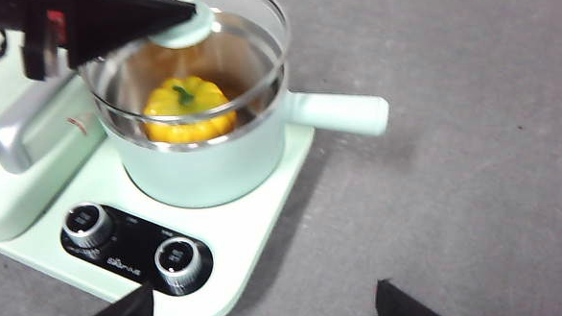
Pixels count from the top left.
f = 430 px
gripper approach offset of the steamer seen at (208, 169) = 21.0 centimetres
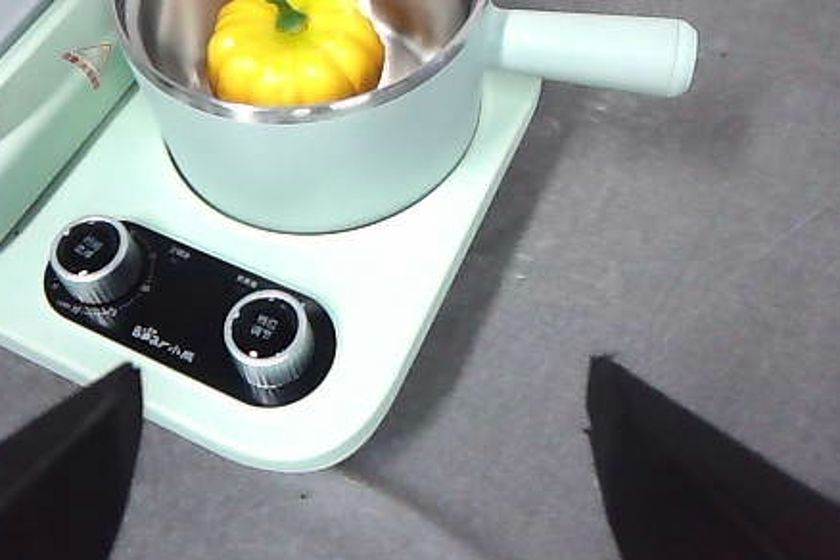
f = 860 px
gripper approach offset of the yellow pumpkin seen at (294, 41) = 26.8 centimetres
